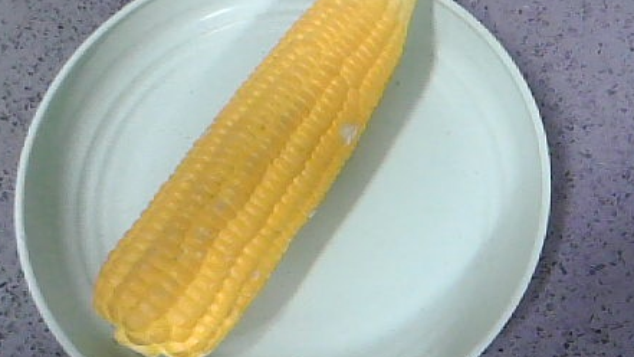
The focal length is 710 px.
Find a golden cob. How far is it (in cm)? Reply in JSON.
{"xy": [180, 279], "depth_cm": 22.5}
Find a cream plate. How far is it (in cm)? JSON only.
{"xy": [406, 274], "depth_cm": 27.2}
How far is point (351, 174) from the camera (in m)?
0.287
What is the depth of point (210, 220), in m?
0.231
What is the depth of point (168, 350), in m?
0.229
